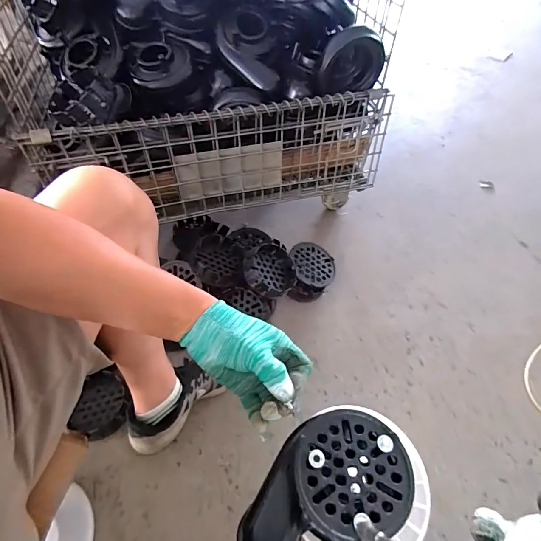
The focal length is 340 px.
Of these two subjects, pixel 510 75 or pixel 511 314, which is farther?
pixel 510 75

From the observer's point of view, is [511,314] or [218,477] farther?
[511,314]

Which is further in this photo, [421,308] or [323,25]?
[421,308]

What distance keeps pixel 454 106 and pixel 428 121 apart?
186mm

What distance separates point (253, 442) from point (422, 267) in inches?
24.48

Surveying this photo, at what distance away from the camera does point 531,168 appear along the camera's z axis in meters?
1.206

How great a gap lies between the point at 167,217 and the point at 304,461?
25.99 inches

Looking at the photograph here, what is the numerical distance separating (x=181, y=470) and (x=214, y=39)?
0.915 m

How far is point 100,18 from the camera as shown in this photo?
773 mm

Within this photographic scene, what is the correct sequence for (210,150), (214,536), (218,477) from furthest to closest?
(210,150), (218,477), (214,536)

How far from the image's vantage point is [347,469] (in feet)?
1.309

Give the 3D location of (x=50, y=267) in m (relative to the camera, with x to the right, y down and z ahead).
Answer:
(-0.202, -0.003, 0.314)

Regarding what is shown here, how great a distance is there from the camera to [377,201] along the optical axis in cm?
107.4

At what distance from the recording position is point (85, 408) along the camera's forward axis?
0.720 meters

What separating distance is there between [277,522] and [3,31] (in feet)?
3.183

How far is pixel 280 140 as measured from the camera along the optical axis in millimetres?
768

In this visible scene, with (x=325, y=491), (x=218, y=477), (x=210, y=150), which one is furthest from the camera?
(x=210, y=150)

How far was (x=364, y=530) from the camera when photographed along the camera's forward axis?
0.364 m

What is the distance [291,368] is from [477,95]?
1.630 meters

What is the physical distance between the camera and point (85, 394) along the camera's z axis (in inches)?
28.90

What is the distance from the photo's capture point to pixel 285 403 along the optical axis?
0.345 metres

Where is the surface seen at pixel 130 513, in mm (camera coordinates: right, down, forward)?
(-255, 442, 619)

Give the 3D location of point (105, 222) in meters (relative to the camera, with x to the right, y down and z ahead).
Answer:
(-0.203, -0.059, 0.420)
